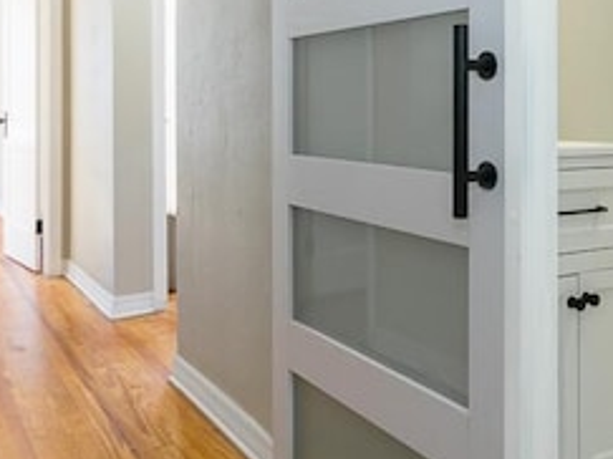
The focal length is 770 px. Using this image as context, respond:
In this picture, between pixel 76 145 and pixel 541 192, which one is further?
pixel 76 145

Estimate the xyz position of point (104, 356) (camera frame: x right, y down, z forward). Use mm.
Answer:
(-841, 521, 3293)

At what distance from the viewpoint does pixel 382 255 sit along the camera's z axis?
1665 millimetres

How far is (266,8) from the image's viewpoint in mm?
2199

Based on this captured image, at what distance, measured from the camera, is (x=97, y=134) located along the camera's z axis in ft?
13.3

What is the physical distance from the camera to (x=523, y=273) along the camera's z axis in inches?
53.9

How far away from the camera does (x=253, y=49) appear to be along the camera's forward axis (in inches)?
90.0

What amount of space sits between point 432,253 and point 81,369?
6.71ft

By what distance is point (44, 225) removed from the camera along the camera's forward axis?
15.6ft

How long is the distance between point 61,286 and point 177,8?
2.21 m

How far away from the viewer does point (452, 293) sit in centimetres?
146

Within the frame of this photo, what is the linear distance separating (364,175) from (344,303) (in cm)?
34

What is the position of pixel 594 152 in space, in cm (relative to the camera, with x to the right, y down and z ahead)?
(67, -18, 177)

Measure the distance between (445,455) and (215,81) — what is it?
153 cm

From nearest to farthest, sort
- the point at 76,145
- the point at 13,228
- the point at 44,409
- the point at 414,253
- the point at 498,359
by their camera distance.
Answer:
the point at 498,359
the point at 414,253
the point at 44,409
the point at 76,145
the point at 13,228

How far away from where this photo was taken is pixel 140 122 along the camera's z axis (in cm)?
386

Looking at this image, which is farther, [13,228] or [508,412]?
[13,228]

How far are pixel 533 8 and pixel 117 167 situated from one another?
2828 millimetres

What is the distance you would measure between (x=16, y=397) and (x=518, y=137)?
2.21m

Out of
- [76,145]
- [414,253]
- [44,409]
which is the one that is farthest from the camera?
[76,145]

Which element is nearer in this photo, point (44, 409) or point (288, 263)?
point (288, 263)

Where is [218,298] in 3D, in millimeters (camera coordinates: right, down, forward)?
(-294, 224, 2610)

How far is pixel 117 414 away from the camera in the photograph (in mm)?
2685
